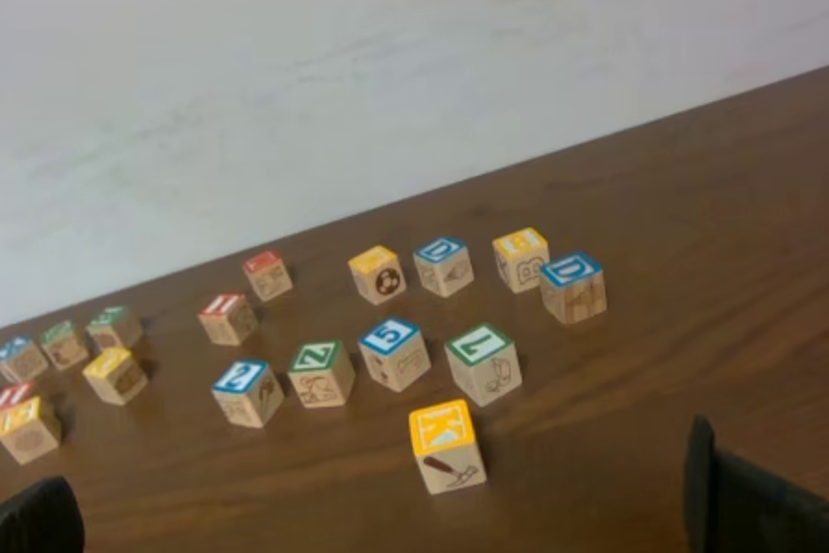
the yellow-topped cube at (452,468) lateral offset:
4.1 cm right.
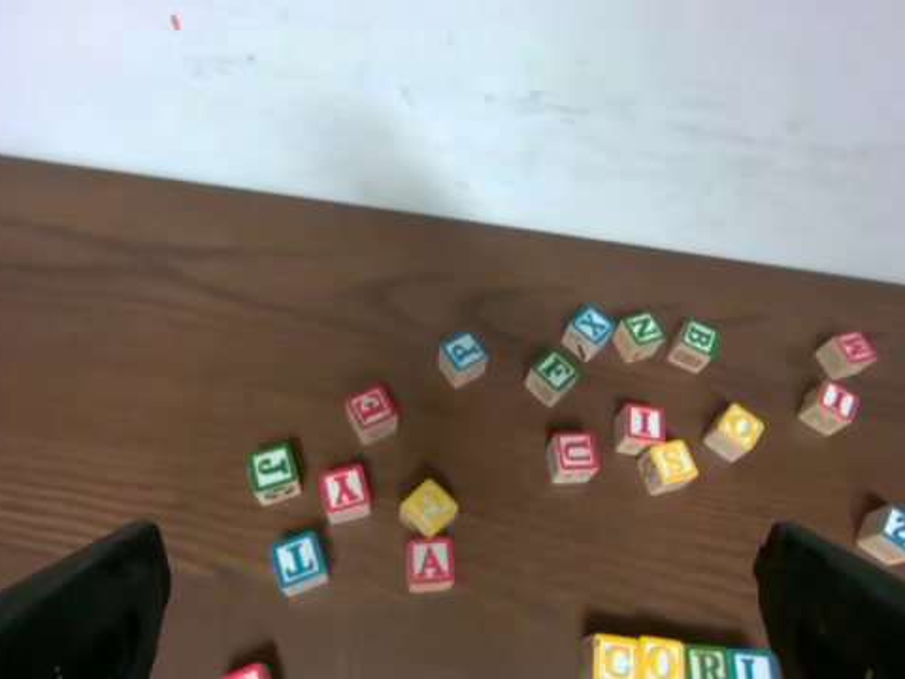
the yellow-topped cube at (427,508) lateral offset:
2.2 cm left.
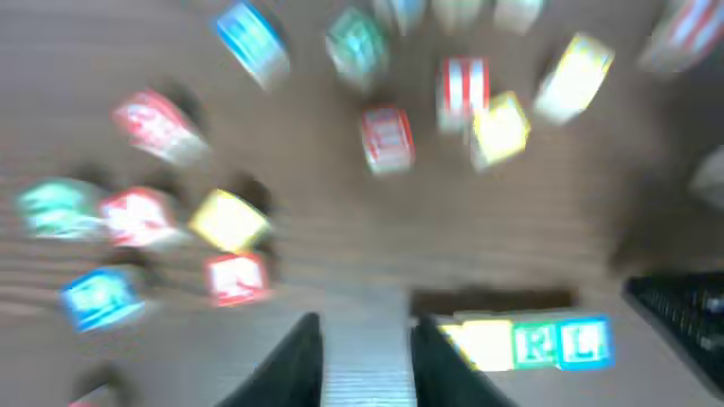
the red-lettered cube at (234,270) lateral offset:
8.1 cm left.
